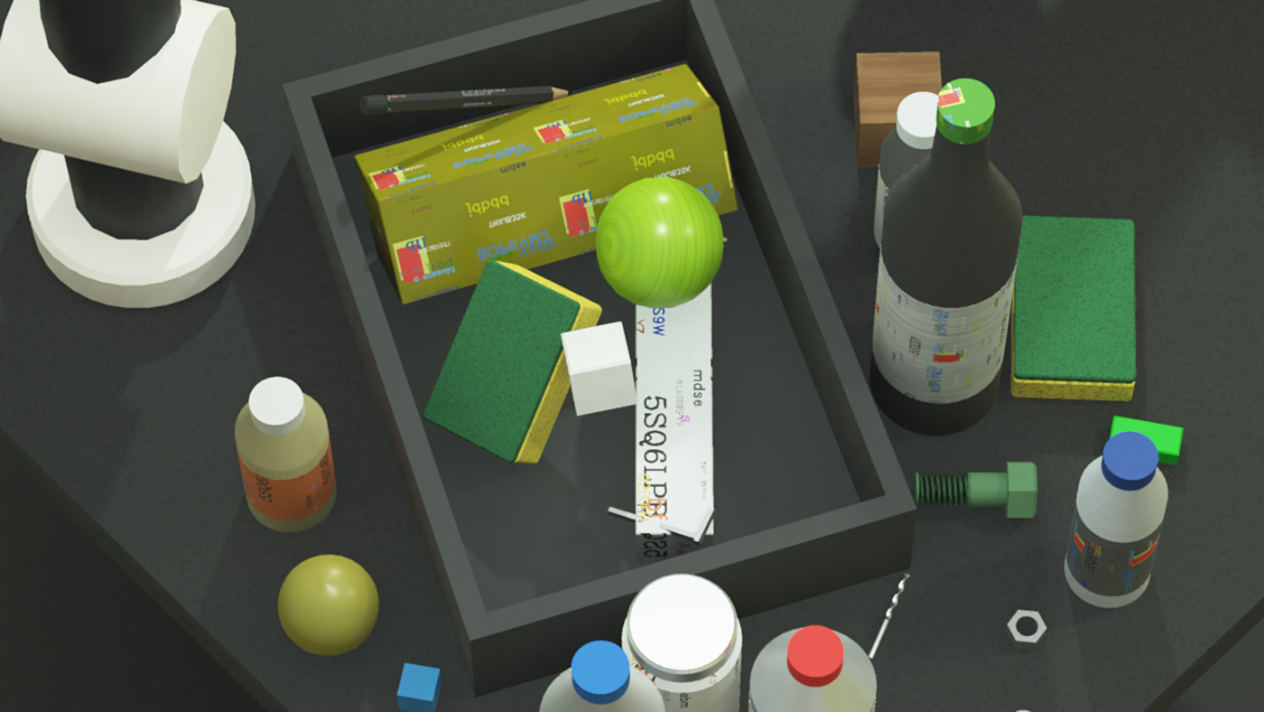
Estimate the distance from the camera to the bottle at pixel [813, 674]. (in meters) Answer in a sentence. The z-distance from the camera to the bottle at pixel [813, 674] is 2.25 m.
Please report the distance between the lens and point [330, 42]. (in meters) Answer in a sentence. The distance from the camera to point [330, 42] comes out to 2.61 m.
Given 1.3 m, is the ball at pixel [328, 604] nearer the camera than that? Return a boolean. false
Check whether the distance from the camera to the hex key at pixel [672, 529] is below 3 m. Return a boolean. true
